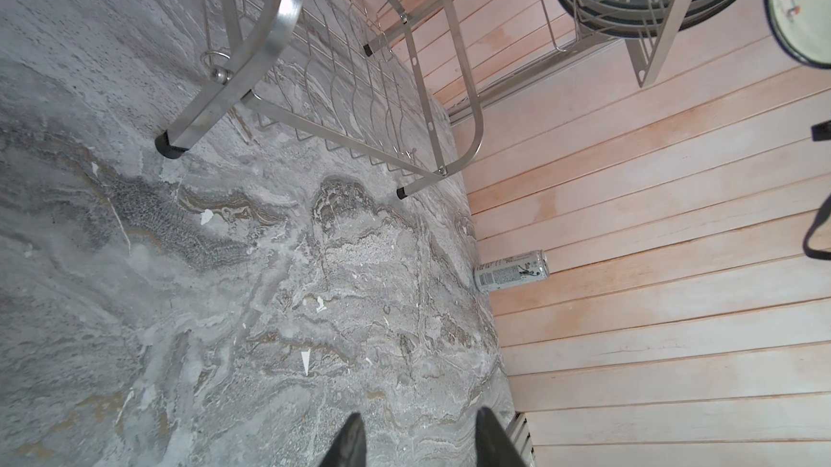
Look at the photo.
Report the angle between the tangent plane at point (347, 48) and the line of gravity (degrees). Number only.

89

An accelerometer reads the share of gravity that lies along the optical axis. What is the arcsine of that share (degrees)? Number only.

27

